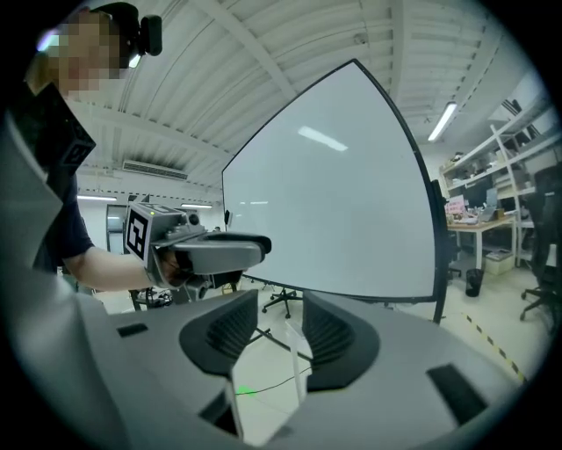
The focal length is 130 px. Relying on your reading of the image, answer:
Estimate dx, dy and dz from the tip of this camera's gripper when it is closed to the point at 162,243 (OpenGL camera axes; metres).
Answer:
(-0.130, 0.030, -0.018)

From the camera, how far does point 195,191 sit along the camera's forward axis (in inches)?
151.05

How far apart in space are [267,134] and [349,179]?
1.738 feet

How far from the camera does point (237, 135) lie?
2113mm

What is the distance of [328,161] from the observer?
0.433 metres

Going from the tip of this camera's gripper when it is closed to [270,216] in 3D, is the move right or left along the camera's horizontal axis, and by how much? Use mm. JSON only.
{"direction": "left", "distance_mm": 36}

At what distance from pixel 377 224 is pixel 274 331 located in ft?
5.181

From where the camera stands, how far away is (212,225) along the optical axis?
16.892 feet

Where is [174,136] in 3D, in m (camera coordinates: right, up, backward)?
(-1.693, 1.391, -1.575)

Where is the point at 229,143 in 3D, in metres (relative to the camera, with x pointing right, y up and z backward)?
(-0.975, 1.553, -2.287)

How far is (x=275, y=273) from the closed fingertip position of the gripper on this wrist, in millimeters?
594

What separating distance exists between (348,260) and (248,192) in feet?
2.140

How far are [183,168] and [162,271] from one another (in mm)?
3661

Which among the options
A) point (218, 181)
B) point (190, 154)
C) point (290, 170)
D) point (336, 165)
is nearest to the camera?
point (336, 165)

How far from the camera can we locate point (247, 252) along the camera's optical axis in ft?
0.430

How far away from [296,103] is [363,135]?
0.389 meters

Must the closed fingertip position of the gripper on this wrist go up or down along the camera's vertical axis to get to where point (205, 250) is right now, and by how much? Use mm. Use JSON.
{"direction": "up", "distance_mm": 24}

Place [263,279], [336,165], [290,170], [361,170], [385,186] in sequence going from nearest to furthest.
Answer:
[385,186] → [361,170] → [336,165] → [290,170] → [263,279]

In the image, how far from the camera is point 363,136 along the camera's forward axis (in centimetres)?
33.8

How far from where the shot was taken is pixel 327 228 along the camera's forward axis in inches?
17.90

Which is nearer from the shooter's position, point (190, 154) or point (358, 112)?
point (358, 112)

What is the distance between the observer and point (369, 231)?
356 mm

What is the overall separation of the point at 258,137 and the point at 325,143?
0.465m

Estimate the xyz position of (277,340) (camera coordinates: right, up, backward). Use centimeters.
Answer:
(-1.6, -78.0, -71.1)

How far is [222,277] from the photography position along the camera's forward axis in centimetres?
17.4

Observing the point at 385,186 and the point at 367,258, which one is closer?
the point at 385,186

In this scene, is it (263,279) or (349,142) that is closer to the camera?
(349,142)
